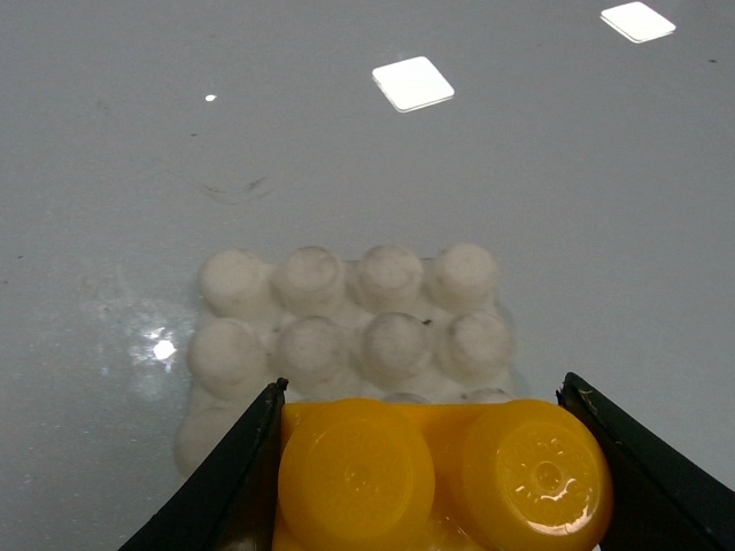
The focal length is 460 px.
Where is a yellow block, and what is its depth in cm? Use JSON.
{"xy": [386, 476], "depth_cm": 7.5}
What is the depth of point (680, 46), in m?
0.323
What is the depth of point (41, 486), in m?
0.172
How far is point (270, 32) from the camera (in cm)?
32.6
